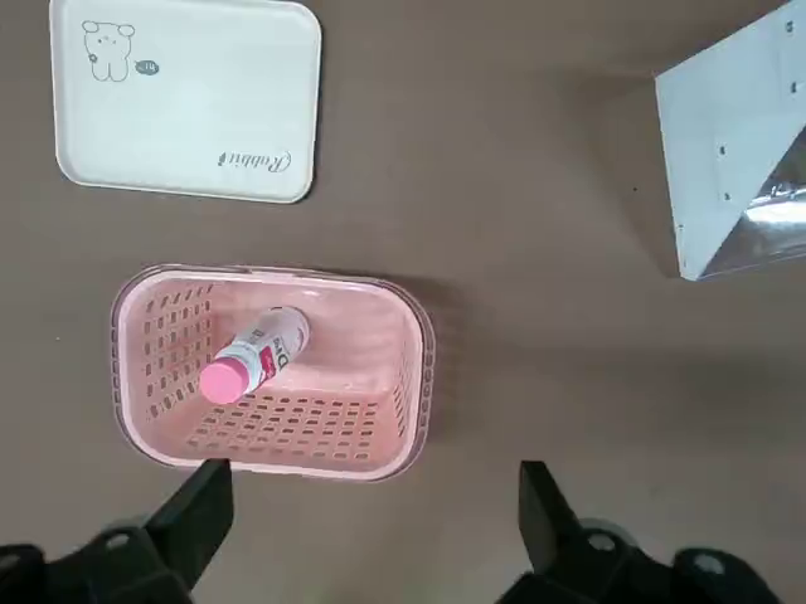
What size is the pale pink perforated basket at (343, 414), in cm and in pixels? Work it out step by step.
Physical size ~ 29.6 cm
Opposite edges: (113, 358), (430, 383)
Size in the image = sqrt((430 - 113)**2 + (383 - 358)**2) = 318 px
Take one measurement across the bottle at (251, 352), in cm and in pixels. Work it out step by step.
Physical size ~ 5.2 cm
Opposite edges: (237, 336), (273, 377)
Size in the image = sqrt((273 - 237)**2 + (377 - 336)**2) = 55 px
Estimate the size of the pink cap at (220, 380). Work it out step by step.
Physical size ~ 4.1 cm
Opposite edges: (199, 380), (248, 380)
Size in the image = 248 - 199 = 49 px
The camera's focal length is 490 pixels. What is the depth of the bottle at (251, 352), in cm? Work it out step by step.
Distance = focal length * physical size / size in the image = 490 * 5.2 / 55 = 46.3 cm
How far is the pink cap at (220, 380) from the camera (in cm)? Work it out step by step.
Distance = focal length * physical size / size in the image = 490 * 4.1 / 49 = 41.0 cm
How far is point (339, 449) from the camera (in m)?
0.512
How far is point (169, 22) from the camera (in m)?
0.555
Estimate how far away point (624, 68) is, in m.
0.557
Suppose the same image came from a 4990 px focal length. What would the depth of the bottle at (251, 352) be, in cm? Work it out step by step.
Distance = focal length * physical size / size in the image = 4990 * 5.2 / 55 = 471.8 cm
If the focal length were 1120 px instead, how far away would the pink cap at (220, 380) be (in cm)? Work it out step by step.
Distance = focal length * physical size / size in the image = 1120 * 4.1 / 49 = 93.7 cm
